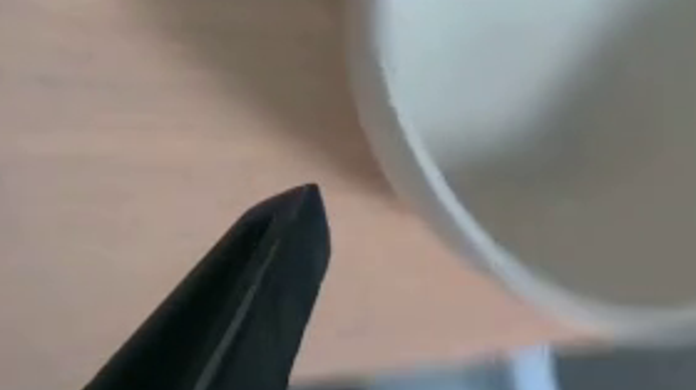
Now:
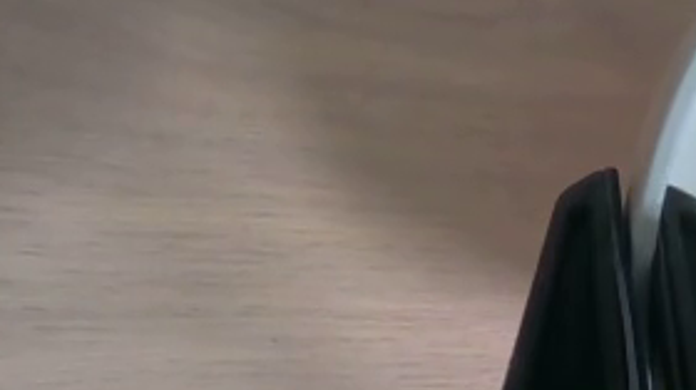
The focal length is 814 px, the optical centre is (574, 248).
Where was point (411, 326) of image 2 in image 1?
hidden
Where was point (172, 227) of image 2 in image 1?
[67, 172]
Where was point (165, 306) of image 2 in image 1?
[69, 238]
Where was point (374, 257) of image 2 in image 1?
[247, 188]
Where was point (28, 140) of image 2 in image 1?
out of view
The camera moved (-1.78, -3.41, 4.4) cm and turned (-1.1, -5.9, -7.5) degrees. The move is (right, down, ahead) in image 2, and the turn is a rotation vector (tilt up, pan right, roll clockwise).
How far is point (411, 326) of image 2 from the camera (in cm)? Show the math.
In image 1: hidden, so can't triangulate
Depth: about 20.1 cm
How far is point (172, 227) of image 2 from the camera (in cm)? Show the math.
In image 1: (67, 172)
Lens distortion: small
Without the rotation = (67, 172) rotated by (1.1, 5.9, 7.5) degrees = (190, 104)
Shift in y = 104 - 227 = -123 px
Pixels from centre = 104 - 248 = -144 px
Depth = (focal length * move down - pixels from centre * move ahead) / shift = (814 * (-3.41) - (-144) * 4.4) / (-123) = (-2775.74 - (-633.6)) / (-123) = -2142.14 / (-123) = 17.4 cm
